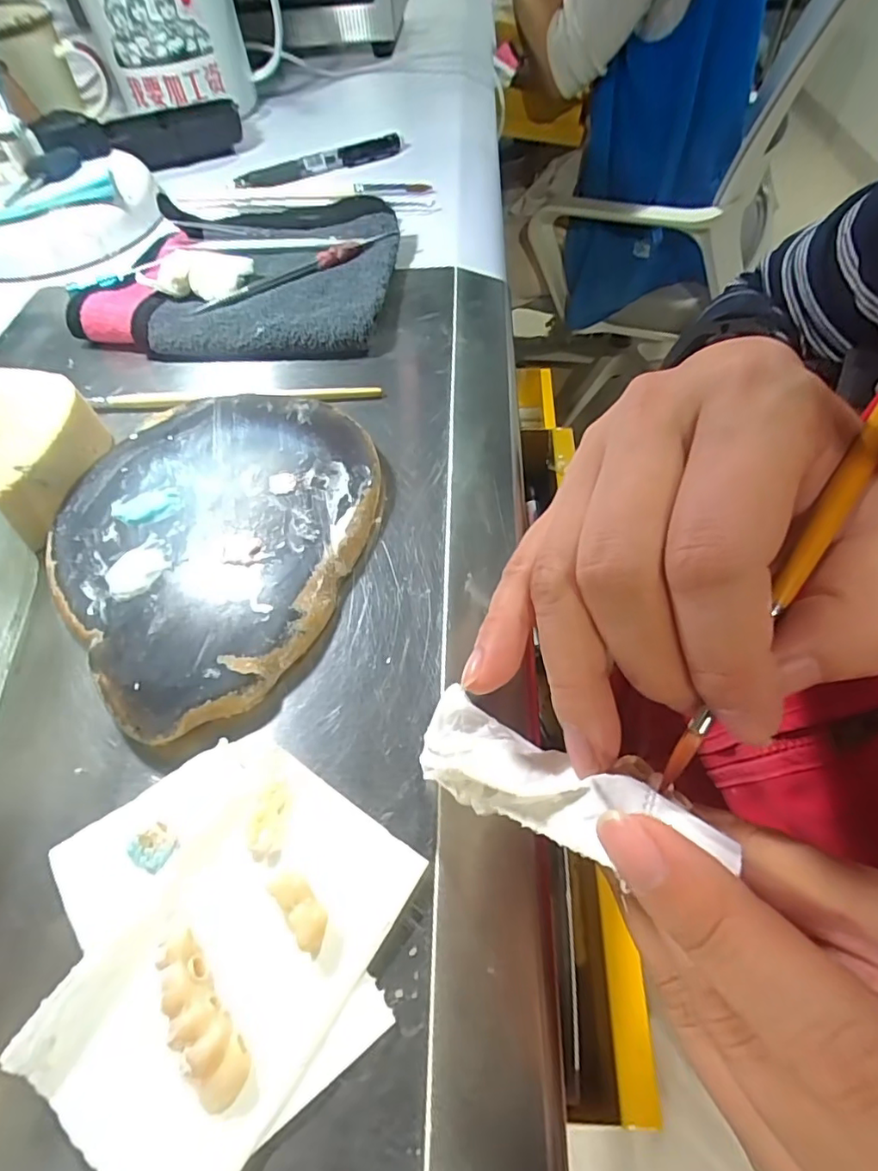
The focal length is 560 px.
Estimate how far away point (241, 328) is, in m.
0.318
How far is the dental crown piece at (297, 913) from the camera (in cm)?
14.7
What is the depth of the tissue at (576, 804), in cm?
14.5
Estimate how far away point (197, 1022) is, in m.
0.131
